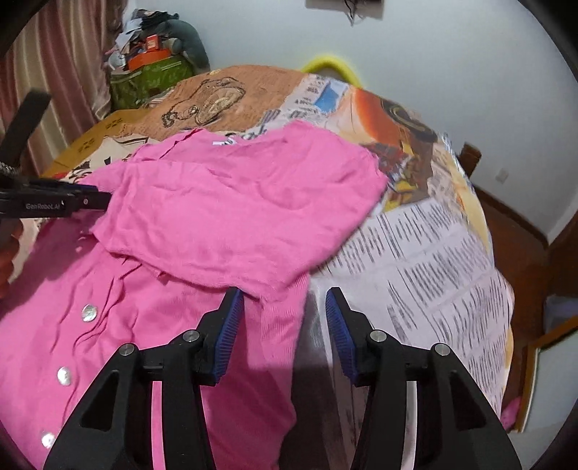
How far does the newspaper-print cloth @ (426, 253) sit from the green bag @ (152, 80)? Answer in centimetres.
around 159 cm
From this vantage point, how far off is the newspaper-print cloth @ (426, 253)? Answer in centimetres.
around 15 cm
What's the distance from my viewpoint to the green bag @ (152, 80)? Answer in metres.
around 0.95 m
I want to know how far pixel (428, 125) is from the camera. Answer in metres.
around 0.38 m
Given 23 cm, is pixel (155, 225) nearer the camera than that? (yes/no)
yes
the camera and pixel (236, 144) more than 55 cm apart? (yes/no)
no
